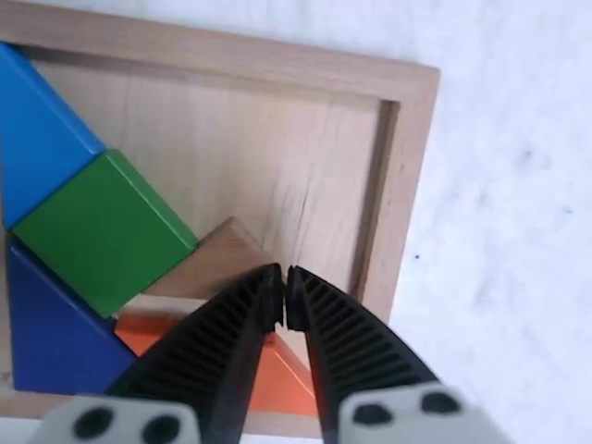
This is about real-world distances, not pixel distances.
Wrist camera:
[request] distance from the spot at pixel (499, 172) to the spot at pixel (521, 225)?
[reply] Approx. 1.8 centimeters
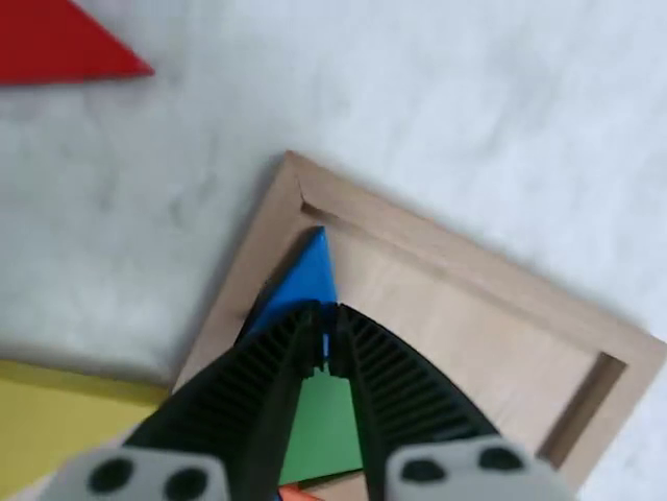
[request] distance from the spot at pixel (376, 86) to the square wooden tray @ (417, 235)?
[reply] Approx. 4.0 centimeters
